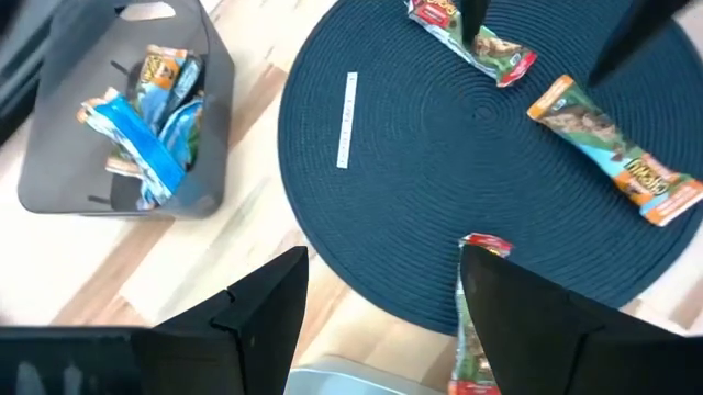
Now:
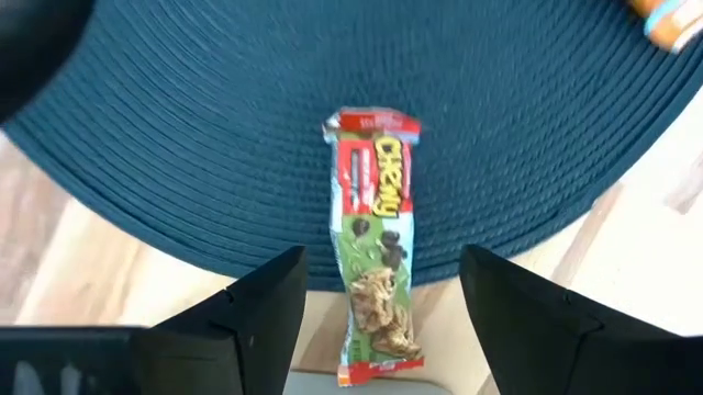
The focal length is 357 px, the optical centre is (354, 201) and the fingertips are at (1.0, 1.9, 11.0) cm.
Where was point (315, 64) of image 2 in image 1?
[454, 207]
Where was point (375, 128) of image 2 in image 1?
[487, 244]
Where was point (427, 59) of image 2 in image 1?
[515, 212]
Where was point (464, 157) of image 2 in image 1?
[534, 267]
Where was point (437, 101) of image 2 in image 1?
[520, 235]
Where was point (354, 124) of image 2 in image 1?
[475, 240]
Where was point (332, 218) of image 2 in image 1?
[459, 286]
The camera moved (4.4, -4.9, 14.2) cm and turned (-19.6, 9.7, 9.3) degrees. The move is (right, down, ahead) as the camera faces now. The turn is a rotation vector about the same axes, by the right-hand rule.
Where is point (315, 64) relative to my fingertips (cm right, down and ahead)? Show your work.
In image 1: (454, 207)
Lens distortion: small
Without the rotation = (454, 207) rotated by (19.6, -9.7, -9.3) degrees = (384, 71)
Shift in x = 384 − 315 = 69 px
Pixels from centre = 384 − 354 = 30 px
Depth = (focal length × move right − pixels from centre × move ahead) / shift = (357 × 4.4 − 30 × 14.2) / 69 = (1570.8 − 426) / 69 = 1144.8 / 69 = 16.6 cm
Right of the camera = (x − centre x) × depth / focal length = (315 − 354) × 16.6 / 357 = -1.8 cm
Down from the camera = (y − centre y) × depth / focal length = (64 − 201) × 16.6 / 357 = -6.4 cm
Offset = (right, down, depth) − fingertips = (-1.8, -6.4, 16.6) − (1.0, 1.9, 11.0) = (-2.8, -8.3, 5.6) cm
Is that point where the fingertips would close? no
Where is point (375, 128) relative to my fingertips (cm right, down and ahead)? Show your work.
In image 1: (487, 244)
Lens distortion: small
Without the rotation = (487, 244) rotated by (19.6, -9.7, -9.3) degrees = (419, 104)
Shift in x = 419 − 375 = 44 px
Pixels from centre = 419 − 354 = 65 px
Depth = (focal length × move right − pixels from centre × move ahead) / shift = (357 × 4.4 − 65 × 14.2) / 44 = (1570.8 − 923) / 44 = 647.8 / 44 = 14.7 cm
Right of the camera = (x − centre x) × depth / focal length = (375 − 354) × 14.7 / 357 = 0.9 cm
Down from the camera = (y − centre y) × depth / focal length = (128 − 201) × 14.7 / 357 = -3.0 cm
Offset = (right, down, depth) − fingertips = (0.9, -3.0, 14.7) − (1.0, 1.9, 11.0) = (-0.1, -4.9, 3.7) cm
Is that point where the fingertips would close? no
